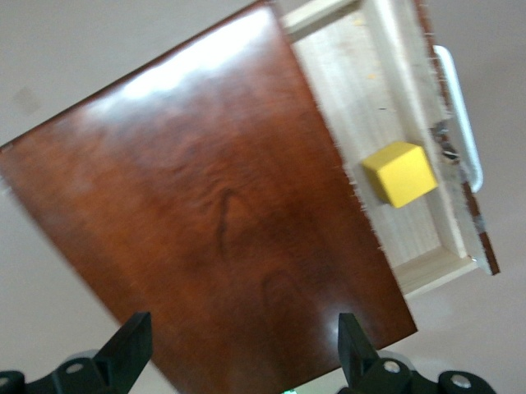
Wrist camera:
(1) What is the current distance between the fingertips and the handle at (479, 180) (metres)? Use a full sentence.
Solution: The Euclidean distance from the gripper fingertips to the handle at (479, 180) is 0.321 metres.
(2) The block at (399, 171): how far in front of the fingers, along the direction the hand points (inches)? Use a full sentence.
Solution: In the pointing direction, the distance still to close between the jaws and the block at (399, 171) is 6.3 inches.
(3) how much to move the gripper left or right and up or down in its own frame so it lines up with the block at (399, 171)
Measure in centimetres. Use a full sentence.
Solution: The sideways and vertical offset from the gripper's axis to the block at (399, 171) is 14.3 centimetres to the right and 7.7 centimetres up.
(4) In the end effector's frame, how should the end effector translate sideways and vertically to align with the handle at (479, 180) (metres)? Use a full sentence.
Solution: Aligning the claw with the handle at (479, 180) in the tool frame takes 0.247 metres to the right and 0.068 metres up.
